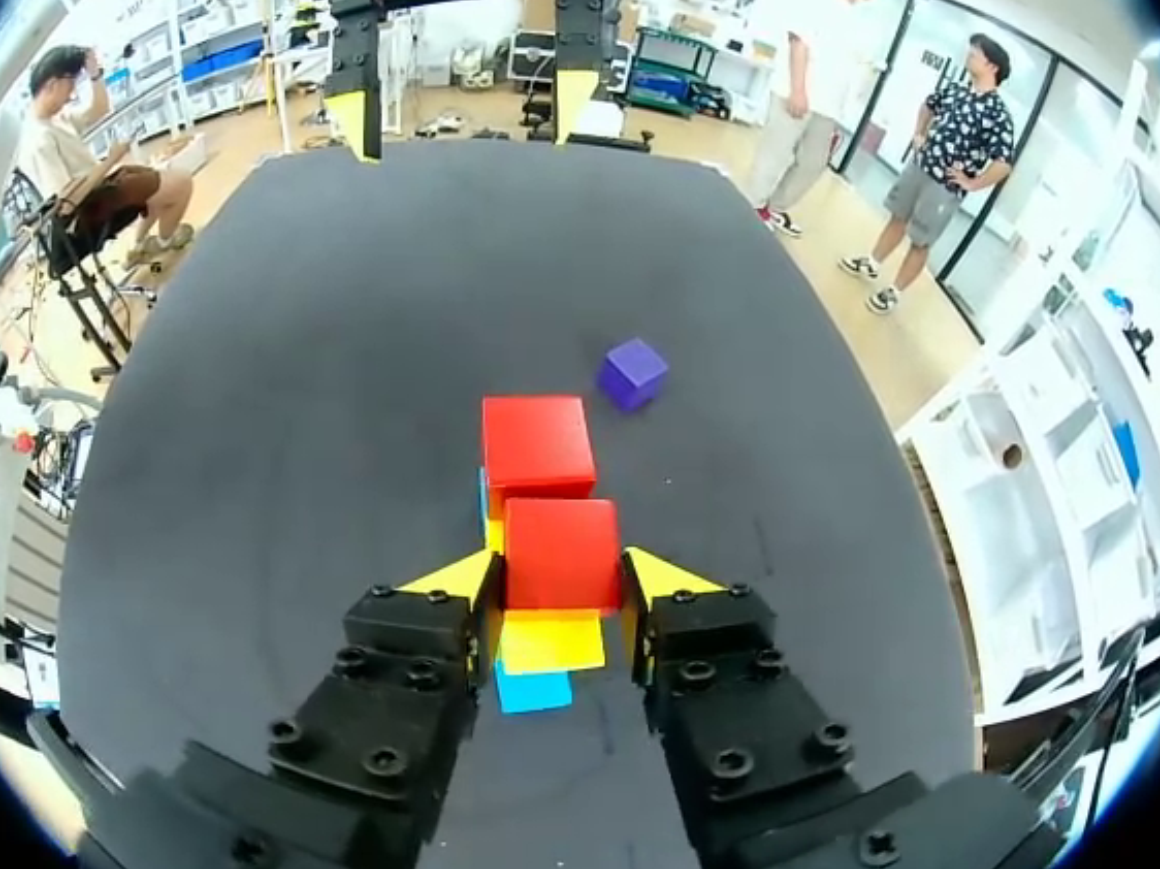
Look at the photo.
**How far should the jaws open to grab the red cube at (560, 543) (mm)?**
About 27 mm across.

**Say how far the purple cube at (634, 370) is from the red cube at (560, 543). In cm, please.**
Estimated: 17.7 cm.

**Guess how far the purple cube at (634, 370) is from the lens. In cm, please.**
Approximately 26.4 cm.

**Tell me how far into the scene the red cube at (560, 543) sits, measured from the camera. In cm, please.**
About 9.8 cm from the camera.

